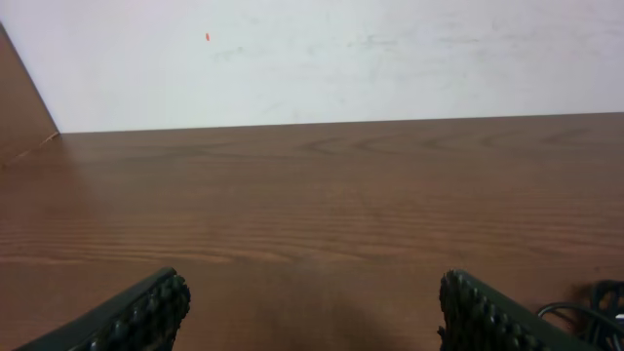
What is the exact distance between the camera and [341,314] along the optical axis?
0.878ft

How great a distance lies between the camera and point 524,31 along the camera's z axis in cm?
52.1

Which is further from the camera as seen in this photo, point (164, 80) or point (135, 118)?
point (135, 118)

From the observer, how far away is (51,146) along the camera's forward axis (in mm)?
589

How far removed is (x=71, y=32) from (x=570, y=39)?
0.85 m

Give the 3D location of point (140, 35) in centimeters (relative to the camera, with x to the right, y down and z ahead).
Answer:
(-30.0, -24.2, 54.0)

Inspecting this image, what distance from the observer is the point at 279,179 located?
0.45m

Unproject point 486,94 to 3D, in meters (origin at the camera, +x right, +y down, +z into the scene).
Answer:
(0.313, -0.150, 0.574)

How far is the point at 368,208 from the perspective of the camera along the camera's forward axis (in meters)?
0.39

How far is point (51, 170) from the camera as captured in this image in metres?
0.51

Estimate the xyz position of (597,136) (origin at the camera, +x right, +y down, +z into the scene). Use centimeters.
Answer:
(46.0, -6.5, 51.0)

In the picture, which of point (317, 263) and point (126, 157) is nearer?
point (317, 263)

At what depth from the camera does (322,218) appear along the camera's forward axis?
374mm

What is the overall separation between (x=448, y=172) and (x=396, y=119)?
19.2 cm

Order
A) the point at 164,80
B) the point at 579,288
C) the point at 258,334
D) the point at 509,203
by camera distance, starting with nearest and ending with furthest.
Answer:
1. the point at 258,334
2. the point at 579,288
3. the point at 509,203
4. the point at 164,80

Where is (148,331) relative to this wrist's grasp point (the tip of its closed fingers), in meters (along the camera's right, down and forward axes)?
(-0.041, 0.006, -0.016)

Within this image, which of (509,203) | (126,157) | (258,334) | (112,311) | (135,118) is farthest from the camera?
(135,118)

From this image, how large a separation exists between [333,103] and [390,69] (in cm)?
11.6

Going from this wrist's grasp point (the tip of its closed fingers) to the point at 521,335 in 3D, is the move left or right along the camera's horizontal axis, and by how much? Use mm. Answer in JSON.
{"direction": "right", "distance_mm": 42}

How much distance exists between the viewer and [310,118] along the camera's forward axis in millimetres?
608

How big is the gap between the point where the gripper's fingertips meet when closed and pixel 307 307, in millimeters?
197

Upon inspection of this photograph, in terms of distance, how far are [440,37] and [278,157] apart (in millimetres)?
338

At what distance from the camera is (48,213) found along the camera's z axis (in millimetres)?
410

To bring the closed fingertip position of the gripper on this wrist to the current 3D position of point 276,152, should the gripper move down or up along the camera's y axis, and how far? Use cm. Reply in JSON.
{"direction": "up", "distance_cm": 7.2}

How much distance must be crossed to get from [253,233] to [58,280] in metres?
0.20

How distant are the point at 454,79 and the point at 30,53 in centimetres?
76.0

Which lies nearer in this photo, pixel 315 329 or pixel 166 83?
pixel 315 329
